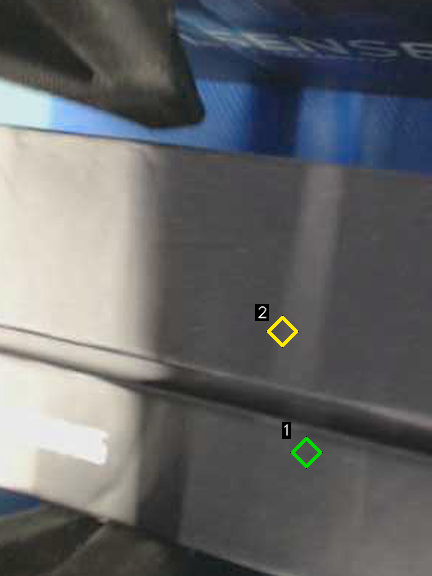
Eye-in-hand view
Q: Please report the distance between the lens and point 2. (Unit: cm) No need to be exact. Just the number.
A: 13
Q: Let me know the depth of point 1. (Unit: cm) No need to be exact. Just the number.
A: 12
